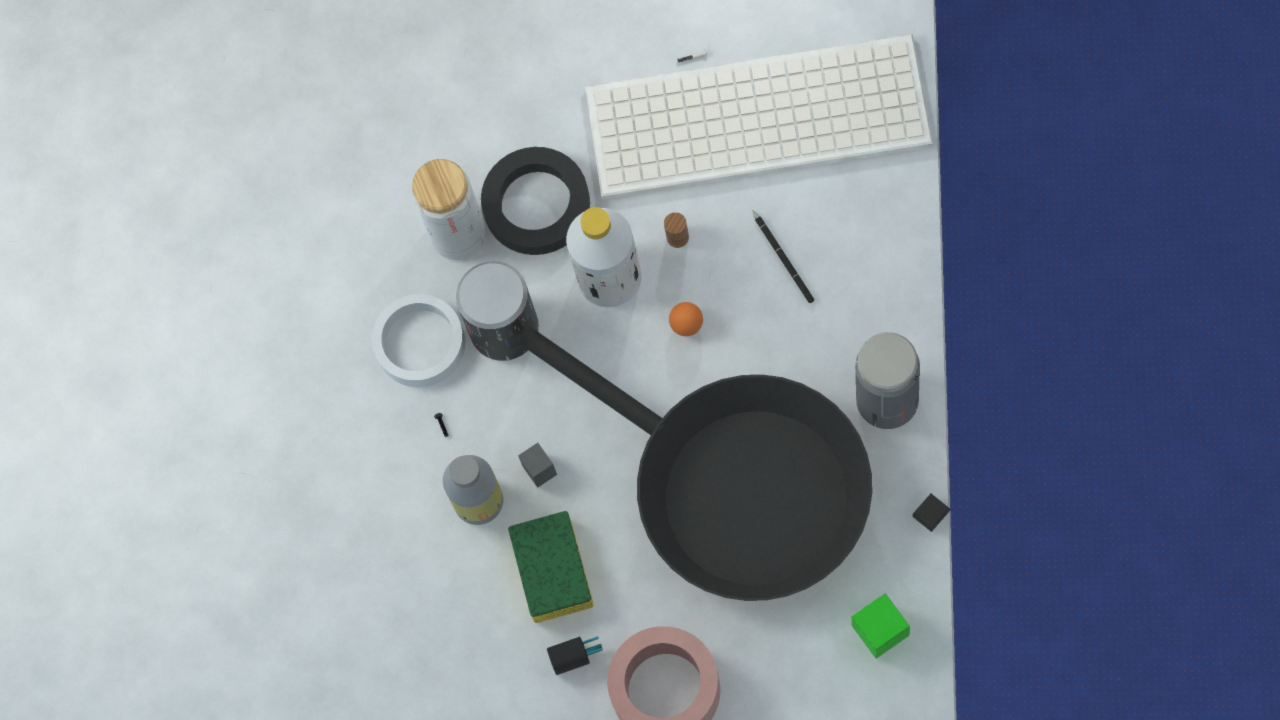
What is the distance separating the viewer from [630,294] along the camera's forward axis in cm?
306.9

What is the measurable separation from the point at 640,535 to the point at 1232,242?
1.31 m

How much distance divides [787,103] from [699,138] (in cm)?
10.2

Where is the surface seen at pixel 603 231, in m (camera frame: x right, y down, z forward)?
(-0.037, -0.130, 2.932)

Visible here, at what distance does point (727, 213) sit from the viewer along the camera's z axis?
310.3 centimetres

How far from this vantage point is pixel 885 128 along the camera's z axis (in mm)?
3104

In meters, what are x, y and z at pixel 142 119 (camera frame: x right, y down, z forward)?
(-0.546, -0.264, 3.193)

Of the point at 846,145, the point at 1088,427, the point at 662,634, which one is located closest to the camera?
the point at 662,634

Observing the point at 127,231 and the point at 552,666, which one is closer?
the point at 552,666

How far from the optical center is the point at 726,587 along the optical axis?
2947 mm

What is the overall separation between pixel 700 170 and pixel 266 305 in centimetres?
48.6

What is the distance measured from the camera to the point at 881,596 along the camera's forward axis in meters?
2.91

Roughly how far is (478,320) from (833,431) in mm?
382

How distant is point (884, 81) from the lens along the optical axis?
122.78 inches

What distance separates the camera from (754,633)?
295.4 centimetres

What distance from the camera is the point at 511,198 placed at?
3.13 meters

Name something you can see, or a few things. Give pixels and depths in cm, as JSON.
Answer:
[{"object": "block", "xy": [931, 512], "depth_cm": 296.5}, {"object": "cylinder", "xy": [676, 230], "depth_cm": 305.5}]

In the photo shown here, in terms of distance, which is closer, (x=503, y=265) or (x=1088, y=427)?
(x=503, y=265)
